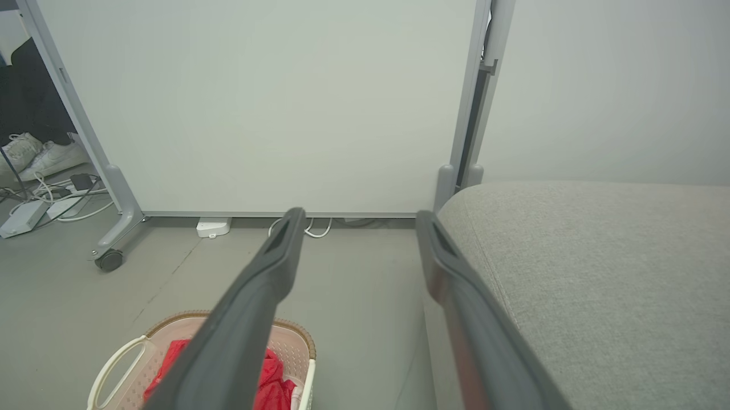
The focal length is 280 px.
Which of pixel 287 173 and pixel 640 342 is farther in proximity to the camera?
pixel 287 173

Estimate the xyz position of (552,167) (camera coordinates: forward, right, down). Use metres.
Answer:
(0.745, 0.518, -0.096)

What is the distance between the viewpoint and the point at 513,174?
763 mm

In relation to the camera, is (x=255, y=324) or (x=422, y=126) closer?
(x=255, y=324)

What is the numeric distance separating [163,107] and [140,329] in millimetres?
533

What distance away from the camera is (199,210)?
2.821 feet

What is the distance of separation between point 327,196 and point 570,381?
68.8cm

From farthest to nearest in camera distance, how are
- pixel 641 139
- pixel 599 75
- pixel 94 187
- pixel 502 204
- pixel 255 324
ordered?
pixel 94 187 → pixel 641 139 → pixel 599 75 → pixel 502 204 → pixel 255 324

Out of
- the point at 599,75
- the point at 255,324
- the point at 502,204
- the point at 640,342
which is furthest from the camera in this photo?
the point at 599,75

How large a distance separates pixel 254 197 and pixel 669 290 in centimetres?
85.0

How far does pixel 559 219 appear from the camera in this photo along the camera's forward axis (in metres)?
0.348

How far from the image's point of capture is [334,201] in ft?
2.715

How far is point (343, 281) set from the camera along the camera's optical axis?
73.0 cm

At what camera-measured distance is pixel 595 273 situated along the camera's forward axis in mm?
270

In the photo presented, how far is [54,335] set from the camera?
59.5cm

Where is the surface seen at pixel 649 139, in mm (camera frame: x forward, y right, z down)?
(681, 746, -163)

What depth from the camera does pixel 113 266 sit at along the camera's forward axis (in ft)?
2.503

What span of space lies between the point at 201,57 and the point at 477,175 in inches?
29.25

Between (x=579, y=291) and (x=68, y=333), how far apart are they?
96.7 cm

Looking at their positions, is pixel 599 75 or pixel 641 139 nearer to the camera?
pixel 599 75

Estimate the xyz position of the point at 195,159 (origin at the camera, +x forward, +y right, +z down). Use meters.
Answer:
(0.764, -0.460, -0.119)

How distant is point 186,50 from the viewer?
612 mm

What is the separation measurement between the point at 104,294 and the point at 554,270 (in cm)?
97.3
